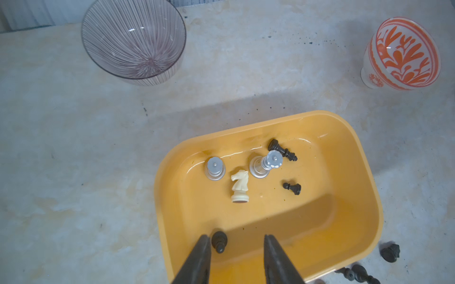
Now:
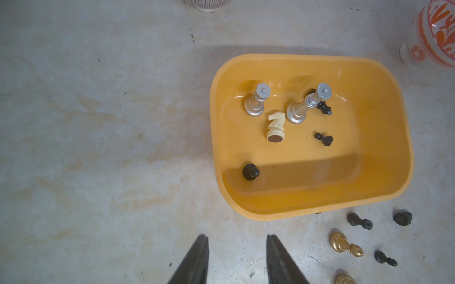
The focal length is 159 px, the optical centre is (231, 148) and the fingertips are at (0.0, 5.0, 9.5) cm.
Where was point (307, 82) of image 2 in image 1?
[265, 136]
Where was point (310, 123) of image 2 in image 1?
[276, 173]
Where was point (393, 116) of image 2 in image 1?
[355, 161]
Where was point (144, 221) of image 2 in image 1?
out of view
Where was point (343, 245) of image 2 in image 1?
out of view
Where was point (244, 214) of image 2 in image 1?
out of view
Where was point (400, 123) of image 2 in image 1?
[363, 169]
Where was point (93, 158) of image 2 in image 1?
[55, 260]
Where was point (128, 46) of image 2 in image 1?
[81, 135]
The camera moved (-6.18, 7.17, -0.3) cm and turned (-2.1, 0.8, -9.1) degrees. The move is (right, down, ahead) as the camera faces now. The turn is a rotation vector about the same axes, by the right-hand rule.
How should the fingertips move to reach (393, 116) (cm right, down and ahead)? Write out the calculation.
Same point in image 1: (355, 161)
Lens distortion: small
Without the rotation = (355, 161) rotated by (2.1, -0.8, 9.1) degrees = (348, 174)
Parallax in y = 174 - 116 = 58 px
Pixels from centre = 174 - 148 = 26 px
Depth = (focal length × move down - pixels from centre × move ahead) / parallax = (159 × 7.17 - 26 × (-0.3)) / 58 = (1140.03 - (-7.8)) / 58 = 1147.83 / 58 = 19.8 cm
Right of the camera ≈ 20.2 cm
Down from the camera ≈ -3.8 cm
From the fingertips = (right, down, depth) - fingertips = (20.2, -3.8, 19.8) - (0.0, 5.0, 9.5) = (20.2, -8.8, 10.3) cm
Would the fingertips close on that exact spot? no
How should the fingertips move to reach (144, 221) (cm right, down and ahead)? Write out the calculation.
Same point in image 1: out of view, so can't triangulate
Depth ≈ 19.3 cm
Right of the camera ≈ -10.6 cm
Down from the camera ≈ 8.3 cm
From the fingertips = (right, down, depth) - fingertips = (-10.6, 8.3, 19.3) - (0.0, 5.0, 9.5) = (-10.6, 3.3, 9.8) cm
Would the fingertips close on that exact spot? no
